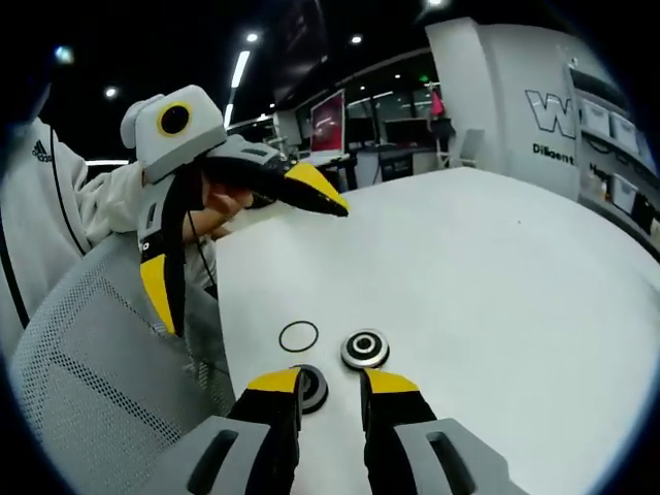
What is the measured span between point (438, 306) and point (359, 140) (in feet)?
7.931

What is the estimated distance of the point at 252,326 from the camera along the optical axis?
0.791ft

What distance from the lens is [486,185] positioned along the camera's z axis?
1.772ft

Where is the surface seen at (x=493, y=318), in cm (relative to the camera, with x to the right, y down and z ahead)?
(17.0, 6.1, 18.1)

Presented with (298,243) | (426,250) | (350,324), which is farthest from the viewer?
(298,243)

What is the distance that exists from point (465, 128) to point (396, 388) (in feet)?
7.841

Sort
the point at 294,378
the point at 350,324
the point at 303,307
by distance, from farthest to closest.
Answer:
the point at 303,307 > the point at 350,324 > the point at 294,378

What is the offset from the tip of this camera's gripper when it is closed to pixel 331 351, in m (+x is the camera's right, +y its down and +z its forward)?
(-0.006, 0.025, 0.072)

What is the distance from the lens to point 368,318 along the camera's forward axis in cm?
22.4

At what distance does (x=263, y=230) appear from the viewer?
49.6 cm

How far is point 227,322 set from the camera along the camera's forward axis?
0.252m

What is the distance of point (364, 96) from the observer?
3016 millimetres

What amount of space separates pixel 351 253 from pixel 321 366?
0.193 m

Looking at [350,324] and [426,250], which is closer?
[350,324]

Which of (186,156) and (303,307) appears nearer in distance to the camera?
(186,156)

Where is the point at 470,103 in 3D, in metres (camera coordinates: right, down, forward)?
(1.295, -1.481, 1.342)

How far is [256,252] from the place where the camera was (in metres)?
0.404

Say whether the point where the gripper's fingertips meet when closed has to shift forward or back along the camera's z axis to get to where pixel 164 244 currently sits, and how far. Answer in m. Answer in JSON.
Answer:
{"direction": "back", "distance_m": 0.022}

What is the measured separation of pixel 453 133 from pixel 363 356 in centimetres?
246.0

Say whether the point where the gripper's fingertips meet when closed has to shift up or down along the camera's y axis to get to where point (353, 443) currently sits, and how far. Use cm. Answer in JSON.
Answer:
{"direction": "down", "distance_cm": 7.4}

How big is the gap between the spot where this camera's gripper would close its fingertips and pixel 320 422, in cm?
6.9

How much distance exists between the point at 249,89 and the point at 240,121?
948 mm

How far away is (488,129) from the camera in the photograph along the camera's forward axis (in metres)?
1.330

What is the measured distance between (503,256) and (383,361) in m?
0.251

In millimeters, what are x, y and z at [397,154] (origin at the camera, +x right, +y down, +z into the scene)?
(619, -1027, 1862)

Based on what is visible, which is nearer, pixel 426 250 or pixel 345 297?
pixel 345 297

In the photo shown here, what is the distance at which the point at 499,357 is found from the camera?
144 mm
